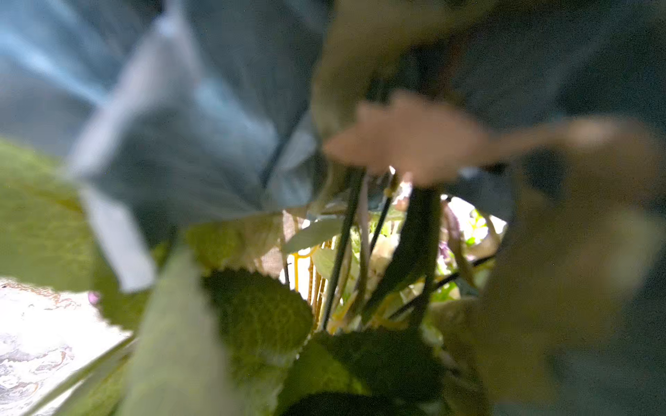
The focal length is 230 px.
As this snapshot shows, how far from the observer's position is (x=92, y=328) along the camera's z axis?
262 millimetres

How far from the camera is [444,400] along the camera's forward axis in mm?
69

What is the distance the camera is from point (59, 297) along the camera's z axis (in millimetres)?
267

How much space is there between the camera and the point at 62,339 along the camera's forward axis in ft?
0.80

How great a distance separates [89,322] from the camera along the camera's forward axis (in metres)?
0.26

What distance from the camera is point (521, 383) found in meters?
0.07

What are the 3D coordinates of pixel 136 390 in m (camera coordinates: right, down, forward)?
(-0.044, 0.038, 0.054)

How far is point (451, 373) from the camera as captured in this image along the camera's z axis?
0.277 ft

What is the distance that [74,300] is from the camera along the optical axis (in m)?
0.27

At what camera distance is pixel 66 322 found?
25.5cm

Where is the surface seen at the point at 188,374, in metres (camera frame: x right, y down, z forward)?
(-0.033, 0.036, 0.056)

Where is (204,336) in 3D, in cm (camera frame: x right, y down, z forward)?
(-3.2, 3.0, 6.1)
